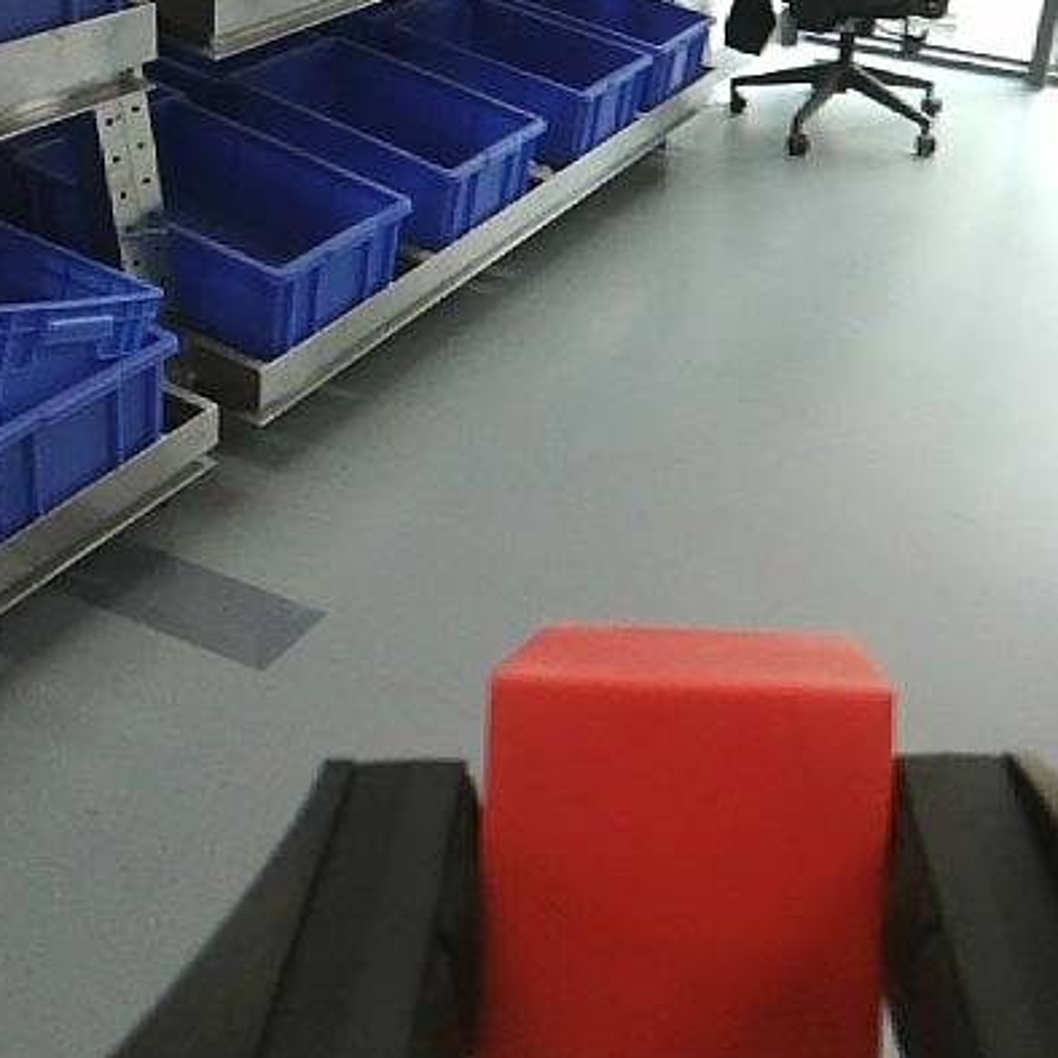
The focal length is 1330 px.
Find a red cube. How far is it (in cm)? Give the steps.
Pixel: (688, 788)
Edges: (480, 847), (886, 866)
Size in the image = sqrt((886 - 480)**2 + (866 - 847)**2) = 406 px
True size ~ 3.3 cm
Depth = focal length * true size / size in the image = 1330 * 3.3 / 406 = 10.8 cm
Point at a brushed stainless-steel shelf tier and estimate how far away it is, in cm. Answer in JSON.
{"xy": [224, 14], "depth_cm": 166.2}
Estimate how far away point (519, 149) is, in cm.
239.4
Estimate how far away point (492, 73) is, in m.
2.637
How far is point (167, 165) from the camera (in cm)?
225.8
